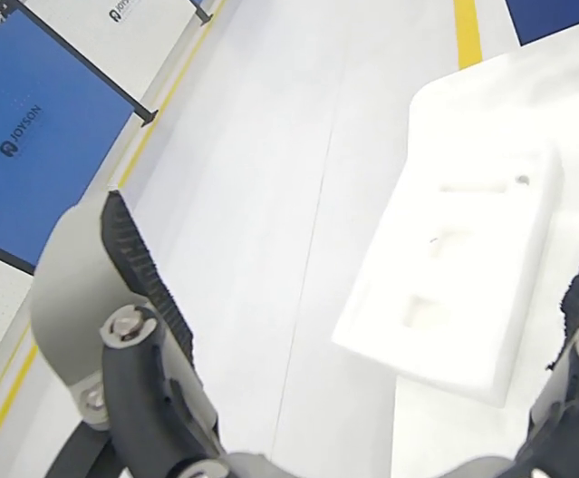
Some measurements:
Measured from the camera, the spot at (342, 354) is 129 centimetres away.
From the lens, the spot at (448, 447) is about 41 centimetres away.
The z-distance from the camera to the spot at (245, 8) is 378 centimetres.
The camera sees the spot at (229, 414) at a depth of 146 centimetres.
Looking through the camera, the spot at (320, 332) is about 138 centimetres away.
